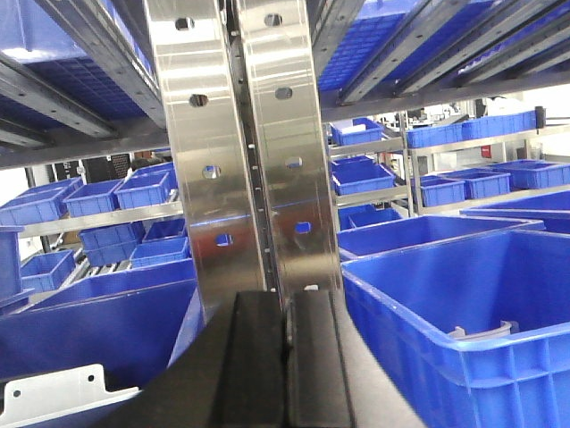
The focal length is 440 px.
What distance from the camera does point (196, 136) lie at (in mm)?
293

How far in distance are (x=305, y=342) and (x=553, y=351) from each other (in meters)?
0.312

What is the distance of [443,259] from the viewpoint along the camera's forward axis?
74.5cm

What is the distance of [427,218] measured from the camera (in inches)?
42.78

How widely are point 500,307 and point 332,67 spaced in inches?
20.41

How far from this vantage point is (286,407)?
7.6 cm

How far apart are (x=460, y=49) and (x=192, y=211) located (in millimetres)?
650

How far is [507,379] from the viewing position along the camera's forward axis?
1.086 ft

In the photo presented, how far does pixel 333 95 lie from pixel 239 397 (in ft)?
3.117

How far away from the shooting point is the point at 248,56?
0.294 meters

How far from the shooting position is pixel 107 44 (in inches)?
16.55

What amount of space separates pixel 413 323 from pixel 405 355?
6.4cm

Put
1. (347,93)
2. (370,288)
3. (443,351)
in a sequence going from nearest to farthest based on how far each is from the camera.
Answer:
(443,351), (370,288), (347,93)

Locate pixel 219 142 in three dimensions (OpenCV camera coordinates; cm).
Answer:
(-4.4, -4.9, 29.7)

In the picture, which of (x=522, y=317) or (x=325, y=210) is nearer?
(x=325, y=210)

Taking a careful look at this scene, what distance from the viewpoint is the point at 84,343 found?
0.733 m

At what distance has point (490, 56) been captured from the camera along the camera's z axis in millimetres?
882

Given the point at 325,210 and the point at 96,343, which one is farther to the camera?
the point at 96,343

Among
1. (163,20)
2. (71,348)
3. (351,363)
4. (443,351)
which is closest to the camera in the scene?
(351,363)

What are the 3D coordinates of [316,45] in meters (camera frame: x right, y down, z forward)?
(0.042, -0.224, 0.579)

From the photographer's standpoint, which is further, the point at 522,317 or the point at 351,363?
the point at 522,317

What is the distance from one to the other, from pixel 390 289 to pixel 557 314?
23.7 cm

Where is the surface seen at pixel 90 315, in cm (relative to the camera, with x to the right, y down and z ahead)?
(-31.8, 16.7, 72.8)
